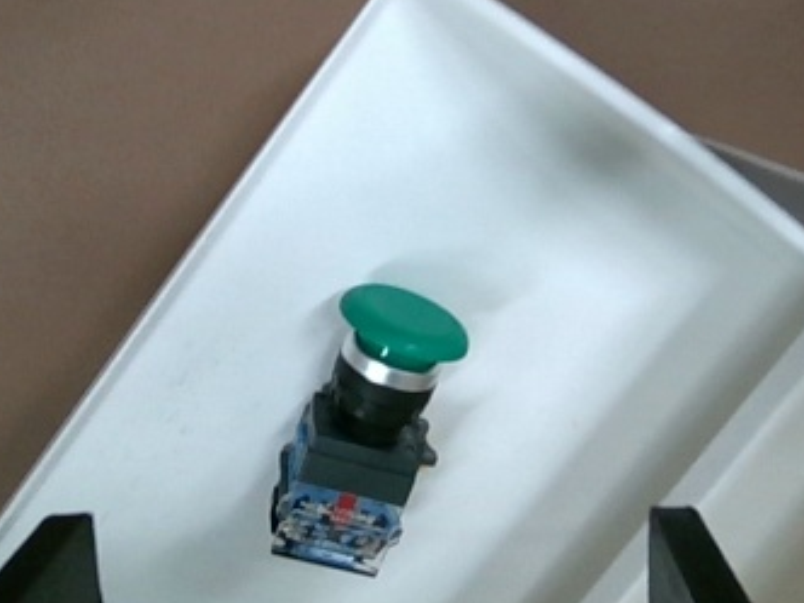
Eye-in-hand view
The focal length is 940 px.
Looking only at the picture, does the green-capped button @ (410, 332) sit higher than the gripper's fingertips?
yes
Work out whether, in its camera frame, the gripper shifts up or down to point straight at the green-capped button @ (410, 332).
up
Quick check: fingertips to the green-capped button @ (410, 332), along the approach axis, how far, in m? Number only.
0.089
